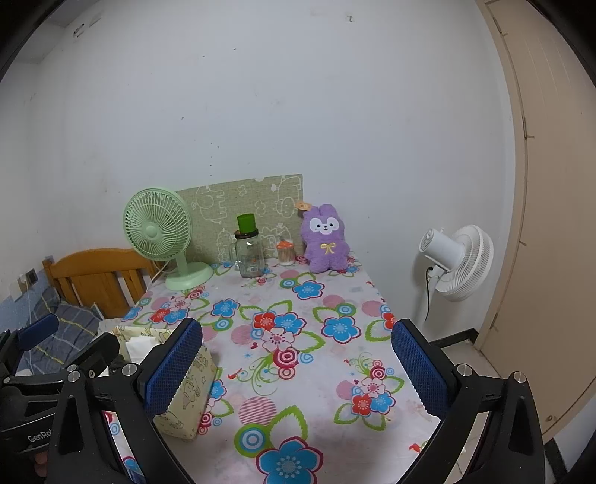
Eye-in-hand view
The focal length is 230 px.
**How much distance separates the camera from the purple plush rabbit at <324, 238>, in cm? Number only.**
67.8

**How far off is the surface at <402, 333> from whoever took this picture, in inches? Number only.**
3.9

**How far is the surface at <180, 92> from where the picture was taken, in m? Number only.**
0.567

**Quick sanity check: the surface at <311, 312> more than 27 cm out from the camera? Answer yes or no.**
Yes

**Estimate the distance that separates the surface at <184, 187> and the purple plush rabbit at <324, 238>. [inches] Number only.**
20.0

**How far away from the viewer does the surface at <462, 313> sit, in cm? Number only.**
101.9

